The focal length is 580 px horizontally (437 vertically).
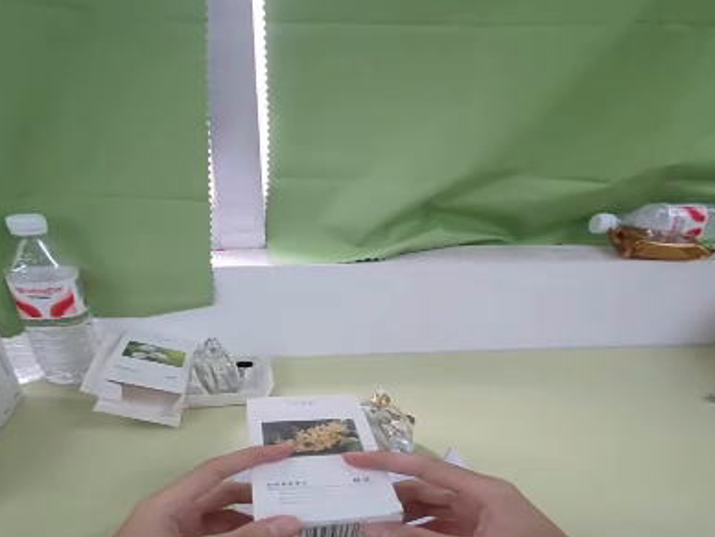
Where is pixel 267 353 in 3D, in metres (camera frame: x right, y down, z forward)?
(-0.100, 0.124, 0.611)

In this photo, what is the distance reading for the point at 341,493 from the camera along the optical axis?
0.292m

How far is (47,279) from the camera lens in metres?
0.526

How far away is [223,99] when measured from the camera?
604 mm

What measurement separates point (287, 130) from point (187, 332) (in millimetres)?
301

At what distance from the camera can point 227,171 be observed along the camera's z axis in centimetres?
62.6

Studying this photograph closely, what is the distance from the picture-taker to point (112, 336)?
0.600 metres

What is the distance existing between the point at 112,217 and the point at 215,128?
0.155 metres

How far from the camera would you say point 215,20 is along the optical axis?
1.883 feet

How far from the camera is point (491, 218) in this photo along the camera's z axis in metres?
0.722

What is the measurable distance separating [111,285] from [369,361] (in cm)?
29.1

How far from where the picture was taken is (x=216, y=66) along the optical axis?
58.7 centimetres

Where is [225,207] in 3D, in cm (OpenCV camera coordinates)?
(-14.5, -8.0, 63.8)

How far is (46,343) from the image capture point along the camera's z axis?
23.24 inches

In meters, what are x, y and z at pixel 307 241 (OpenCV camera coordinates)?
(-0.061, -0.035, 0.676)

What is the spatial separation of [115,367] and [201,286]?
143 mm
